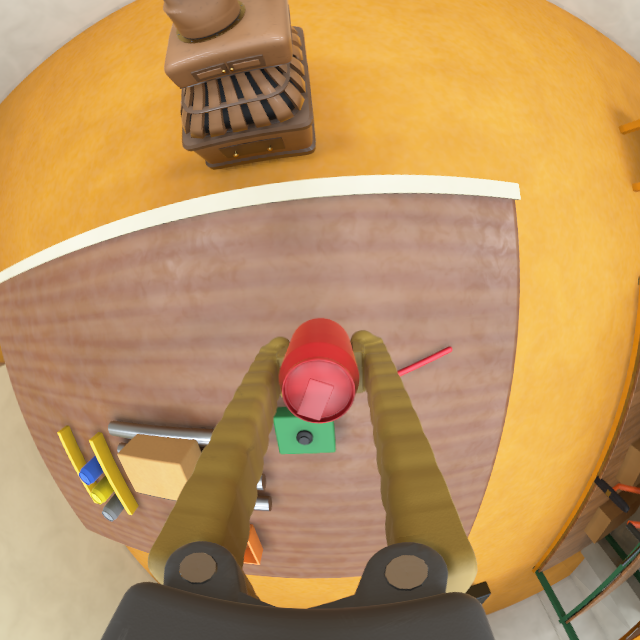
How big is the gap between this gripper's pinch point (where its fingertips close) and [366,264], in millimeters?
239

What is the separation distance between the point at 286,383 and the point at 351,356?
0.132 ft

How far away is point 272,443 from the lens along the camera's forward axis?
0.498 meters

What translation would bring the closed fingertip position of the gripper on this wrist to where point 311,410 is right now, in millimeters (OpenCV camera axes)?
(-7, 18, -78)

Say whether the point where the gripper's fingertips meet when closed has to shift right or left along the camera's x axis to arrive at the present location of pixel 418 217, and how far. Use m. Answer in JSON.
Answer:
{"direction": "right", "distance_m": 0.153}

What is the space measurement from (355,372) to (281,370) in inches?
1.66

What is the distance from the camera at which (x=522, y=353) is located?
4.381 ft

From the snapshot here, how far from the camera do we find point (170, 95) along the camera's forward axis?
3.558 feet

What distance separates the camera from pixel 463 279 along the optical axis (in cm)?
42.7

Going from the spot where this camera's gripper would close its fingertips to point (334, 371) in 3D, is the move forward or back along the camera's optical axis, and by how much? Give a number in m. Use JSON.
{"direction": "back", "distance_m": 0.082}

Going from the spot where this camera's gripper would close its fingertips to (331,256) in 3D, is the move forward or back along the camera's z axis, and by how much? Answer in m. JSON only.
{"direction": "forward", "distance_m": 0.195}

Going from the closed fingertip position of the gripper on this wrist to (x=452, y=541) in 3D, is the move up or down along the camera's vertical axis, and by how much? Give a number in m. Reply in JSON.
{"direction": "down", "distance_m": 0.020}

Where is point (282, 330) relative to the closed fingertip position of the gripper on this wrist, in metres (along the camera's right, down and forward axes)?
(-0.062, -0.016, 0.221)

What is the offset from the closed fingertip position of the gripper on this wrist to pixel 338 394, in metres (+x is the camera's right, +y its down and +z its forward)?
(0.008, 0.009, -0.079)

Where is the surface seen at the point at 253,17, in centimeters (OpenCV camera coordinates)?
(-18.0, -81.7, 43.4)

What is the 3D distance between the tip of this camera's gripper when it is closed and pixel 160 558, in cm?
19.3

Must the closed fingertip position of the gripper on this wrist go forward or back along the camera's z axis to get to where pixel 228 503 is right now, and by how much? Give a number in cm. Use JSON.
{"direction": "back", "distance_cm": 16.1}

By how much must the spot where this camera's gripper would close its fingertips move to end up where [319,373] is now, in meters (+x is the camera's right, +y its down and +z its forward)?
(-0.002, -0.004, -0.082)

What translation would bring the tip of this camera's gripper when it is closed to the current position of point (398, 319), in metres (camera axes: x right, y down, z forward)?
(0.124, -0.033, 0.212)

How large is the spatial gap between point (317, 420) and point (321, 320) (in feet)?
0.262
